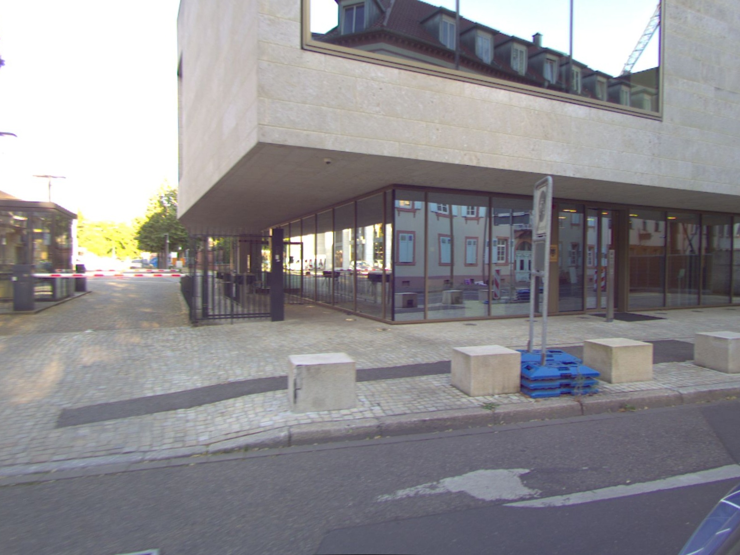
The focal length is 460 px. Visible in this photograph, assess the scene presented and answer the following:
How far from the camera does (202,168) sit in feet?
37.5

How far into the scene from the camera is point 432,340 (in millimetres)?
8067

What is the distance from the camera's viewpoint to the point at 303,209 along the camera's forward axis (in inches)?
597

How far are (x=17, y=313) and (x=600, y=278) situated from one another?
15249 mm

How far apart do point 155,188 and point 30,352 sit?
46796 mm

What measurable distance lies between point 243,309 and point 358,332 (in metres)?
5.34

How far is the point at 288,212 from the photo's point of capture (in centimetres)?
1597

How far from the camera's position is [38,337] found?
8554 millimetres

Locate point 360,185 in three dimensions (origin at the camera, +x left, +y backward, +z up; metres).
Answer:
(0.23, -10.31, 2.00)

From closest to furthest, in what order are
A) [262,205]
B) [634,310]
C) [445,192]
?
[445,192] < [634,310] < [262,205]

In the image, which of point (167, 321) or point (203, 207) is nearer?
point (167, 321)

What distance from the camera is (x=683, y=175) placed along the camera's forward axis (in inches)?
402

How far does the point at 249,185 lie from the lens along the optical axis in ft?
34.0

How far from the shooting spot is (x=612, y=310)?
1275 cm

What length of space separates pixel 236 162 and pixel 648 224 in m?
42.9

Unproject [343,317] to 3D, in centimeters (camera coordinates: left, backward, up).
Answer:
(63, -1088, -91)

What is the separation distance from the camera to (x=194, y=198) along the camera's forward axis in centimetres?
1300

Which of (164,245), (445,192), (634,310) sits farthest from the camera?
(164,245)

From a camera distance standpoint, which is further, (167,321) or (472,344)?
(167,321)

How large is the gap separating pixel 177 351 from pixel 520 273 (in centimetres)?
2904

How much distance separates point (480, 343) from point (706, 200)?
939 cm

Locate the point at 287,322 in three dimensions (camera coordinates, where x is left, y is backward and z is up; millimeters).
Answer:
(1823, -10155, -964)

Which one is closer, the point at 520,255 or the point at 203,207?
the point at 203,207
